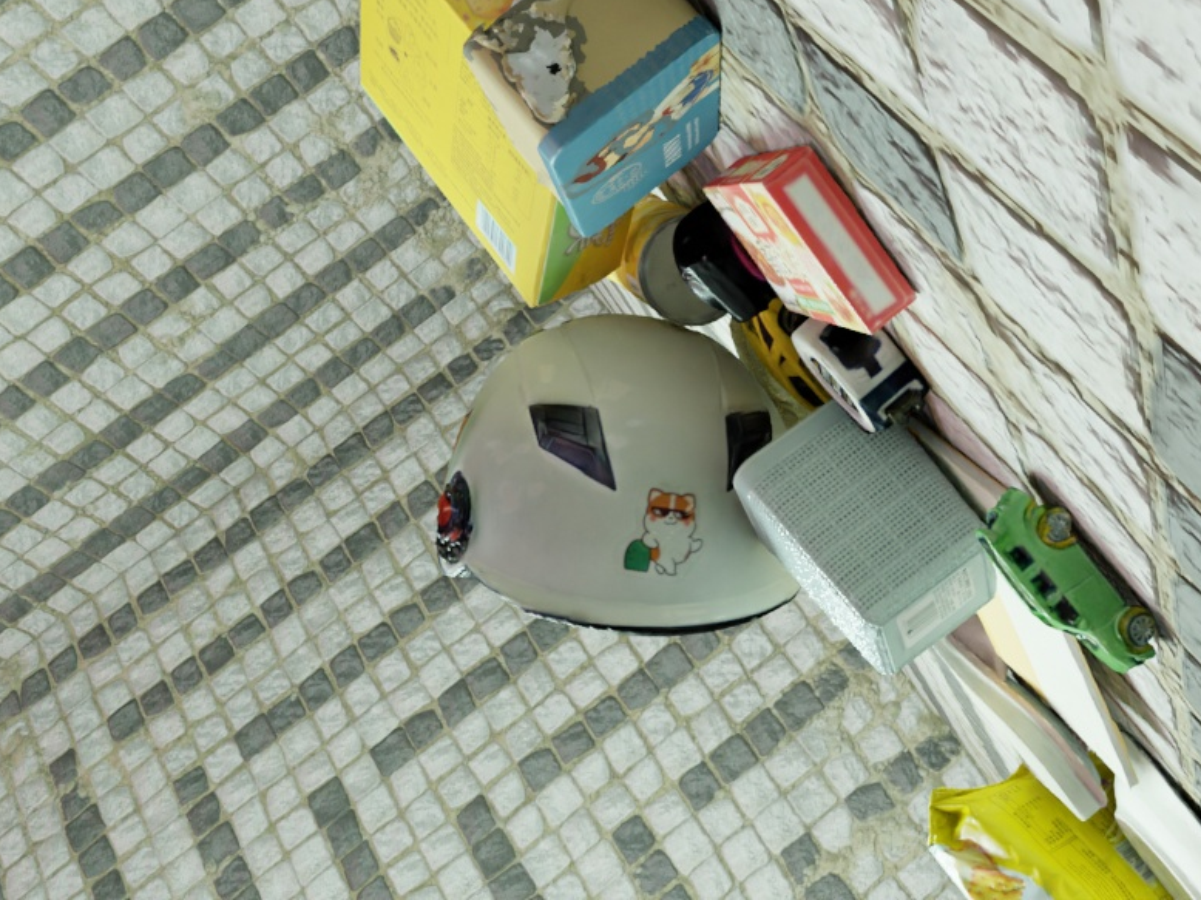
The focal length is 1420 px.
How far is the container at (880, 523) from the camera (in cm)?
72.9
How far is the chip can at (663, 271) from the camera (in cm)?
94.5
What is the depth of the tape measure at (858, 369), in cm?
68.2
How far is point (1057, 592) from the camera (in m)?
0.576
